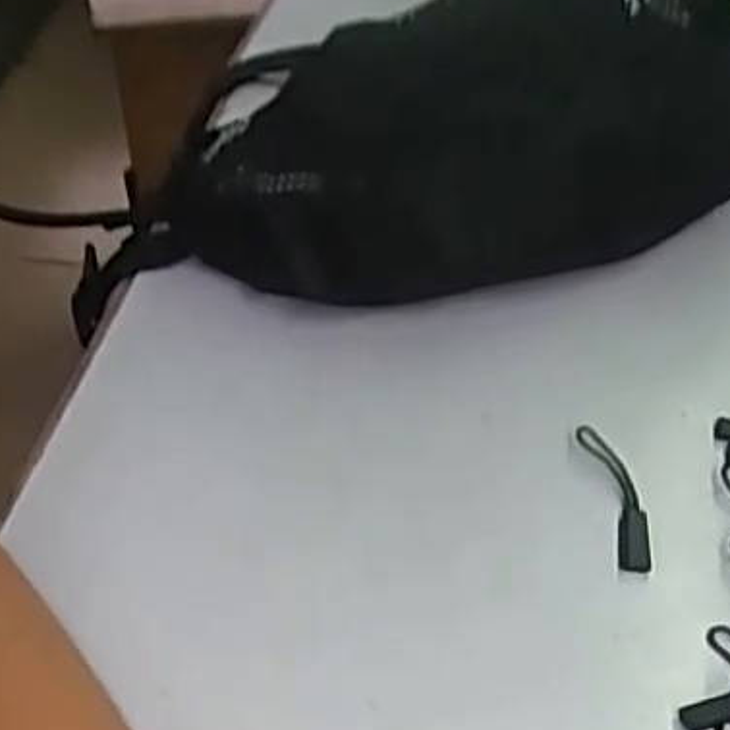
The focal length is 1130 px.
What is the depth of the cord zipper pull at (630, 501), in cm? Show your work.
Edges: (591, 426), (642, 575)
Actual size ≈ 5.3 cm
Size in pixels = sqrt((642 - 591)^2 + (575 - 426)^2) = 157 px
Depth = focal length * actual size / size in pixels = 1130 * 5.3 / 157 = 38.1 cm
